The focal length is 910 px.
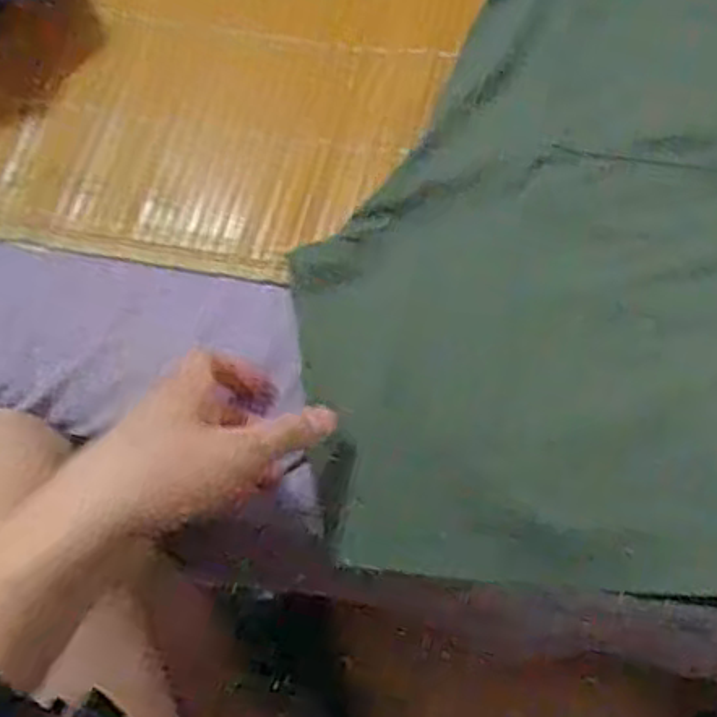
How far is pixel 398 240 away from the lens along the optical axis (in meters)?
0.531

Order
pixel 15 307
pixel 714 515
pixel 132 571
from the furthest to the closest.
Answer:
pixel 15 307 → pixel 714 515 → pixel 132 571

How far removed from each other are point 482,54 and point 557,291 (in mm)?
164

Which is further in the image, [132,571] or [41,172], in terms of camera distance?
[41,172]

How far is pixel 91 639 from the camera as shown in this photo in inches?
16.23

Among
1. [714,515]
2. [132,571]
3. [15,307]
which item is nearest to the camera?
[132,571]

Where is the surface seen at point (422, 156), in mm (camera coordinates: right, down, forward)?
(40, -122, 544)

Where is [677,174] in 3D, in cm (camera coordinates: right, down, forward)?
(19.4, -11.2, 52.9)

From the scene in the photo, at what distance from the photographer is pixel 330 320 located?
525mm

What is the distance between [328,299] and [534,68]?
20.5 cm

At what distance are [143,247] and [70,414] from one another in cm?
11.0

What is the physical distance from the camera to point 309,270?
1.694 feet

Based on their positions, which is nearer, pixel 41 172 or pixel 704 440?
pixel 704 440

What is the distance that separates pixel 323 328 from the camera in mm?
524

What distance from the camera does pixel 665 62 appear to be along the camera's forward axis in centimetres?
55.7

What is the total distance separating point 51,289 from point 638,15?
40.6 cm

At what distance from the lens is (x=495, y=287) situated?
0.540 meters

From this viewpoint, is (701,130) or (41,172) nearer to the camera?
(701,130)

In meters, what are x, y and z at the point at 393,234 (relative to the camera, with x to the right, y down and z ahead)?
(0.021, -0.072, 0.530)

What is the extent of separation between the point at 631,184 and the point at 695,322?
94 millimetres

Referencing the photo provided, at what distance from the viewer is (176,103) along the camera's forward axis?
63.2cm

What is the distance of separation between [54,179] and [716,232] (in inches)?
16.55

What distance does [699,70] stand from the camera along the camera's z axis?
0.550 m
